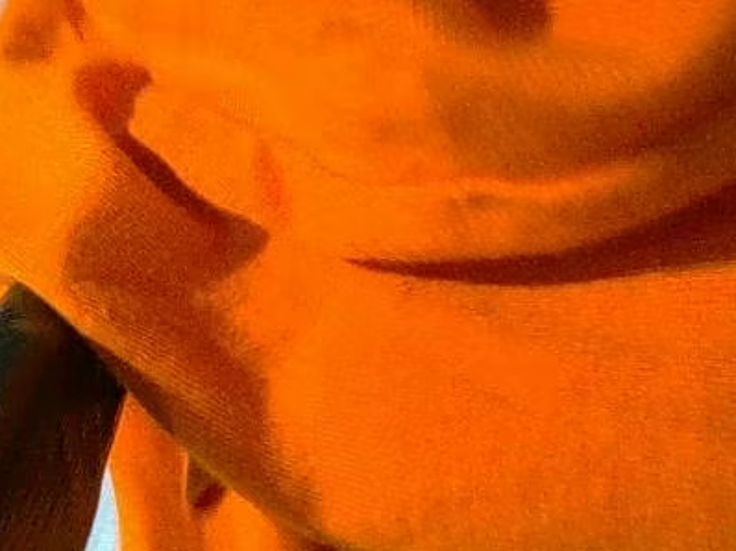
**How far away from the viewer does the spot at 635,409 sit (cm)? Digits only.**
6.6

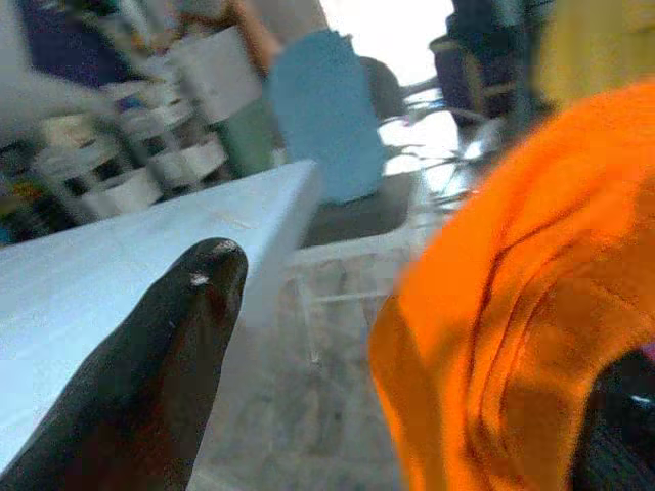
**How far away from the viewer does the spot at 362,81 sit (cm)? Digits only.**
101.3

